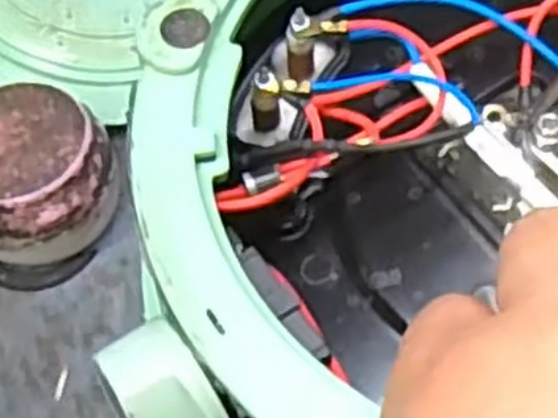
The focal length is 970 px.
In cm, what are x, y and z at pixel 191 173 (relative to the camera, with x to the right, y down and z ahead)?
(-2.0, -0.9, 23.1)

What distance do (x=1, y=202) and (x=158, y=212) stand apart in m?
0.155

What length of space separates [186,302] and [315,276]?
57 millimetres

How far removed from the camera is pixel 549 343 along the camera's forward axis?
15.7 cm

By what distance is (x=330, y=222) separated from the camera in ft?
0.878

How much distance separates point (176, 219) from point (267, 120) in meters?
0.071

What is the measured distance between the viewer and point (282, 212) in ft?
0.891

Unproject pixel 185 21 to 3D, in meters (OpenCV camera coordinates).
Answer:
(-0.024, -0.048, 0.248)

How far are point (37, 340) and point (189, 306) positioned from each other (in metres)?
0.197

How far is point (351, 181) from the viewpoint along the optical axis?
0.895 feet

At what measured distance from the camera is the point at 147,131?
23.7 centimetres

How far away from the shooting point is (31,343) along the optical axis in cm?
39.3

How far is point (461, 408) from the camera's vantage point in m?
0.161

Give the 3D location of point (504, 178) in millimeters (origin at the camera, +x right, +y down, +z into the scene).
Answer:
(57, -8, 242)

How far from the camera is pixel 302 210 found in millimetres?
271

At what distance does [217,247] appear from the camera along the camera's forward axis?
0.220 m
